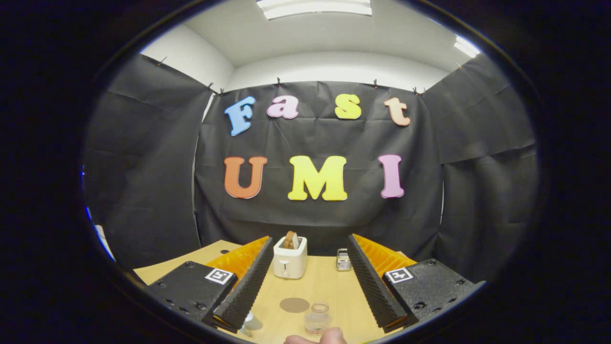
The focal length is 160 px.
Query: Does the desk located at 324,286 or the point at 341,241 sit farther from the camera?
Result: The point at 341,241 is deeper.
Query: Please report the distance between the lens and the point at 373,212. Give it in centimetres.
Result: Maybe 80.1 centimetres.
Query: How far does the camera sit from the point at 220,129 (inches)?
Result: That's 42.4 inches.
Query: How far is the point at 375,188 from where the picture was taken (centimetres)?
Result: Somewhere near 82.4 centimetres.
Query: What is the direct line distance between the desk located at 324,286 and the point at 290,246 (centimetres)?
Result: About 23.3 centimetres apart.
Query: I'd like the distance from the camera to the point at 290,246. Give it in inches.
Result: The depth is 22.7 inches.
